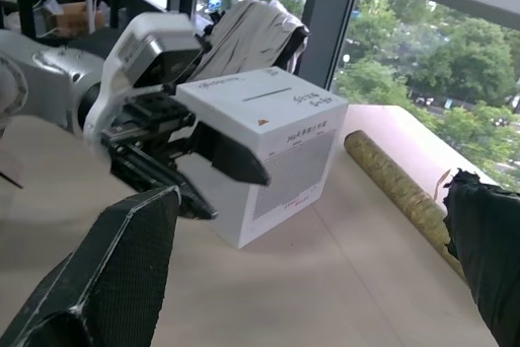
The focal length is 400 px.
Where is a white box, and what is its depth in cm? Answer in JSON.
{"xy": [274, 112], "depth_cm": 39.8}
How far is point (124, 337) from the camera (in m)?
0.069
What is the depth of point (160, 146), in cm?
29.3
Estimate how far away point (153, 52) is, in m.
0.244
